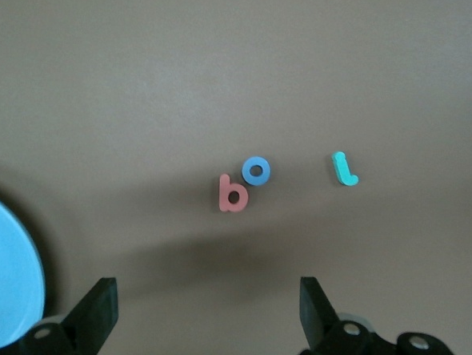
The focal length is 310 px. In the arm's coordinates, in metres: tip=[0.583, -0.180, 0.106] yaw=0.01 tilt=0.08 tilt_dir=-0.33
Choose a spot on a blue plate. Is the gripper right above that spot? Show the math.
Blue plate: pixel (6, 270)
Spot straight below the gripper: (207, 221)
Error right in the picture ≈ -0.168 m
Error up in the picture ≈ -0.032 m
Picture right, in the arm's axes = (cos(yaw), sin(yaw)) = (cos(0.01), sin(0.01)) = (1.000, 0.010)
Picture up, in the arm's axes = (-sin(yaw), cos(yaw)) = (-0.010, 1.000)
Move = error right · picture right + error up · picture up = -0.168 · (1.000, 0.010) + (-0.032) · (-0.010, 1.000) = (-0.168, -0.034) m
Target = tip + move = (0.583, -0.180) + (-0.168, -0.034) = (0.415, -0.214) m
Length of the move = √((-0.168)² + (-0.034)²) = 0.171 m
Lined up (within 0.02 m)? 0.171 ≥ 0.02, so no
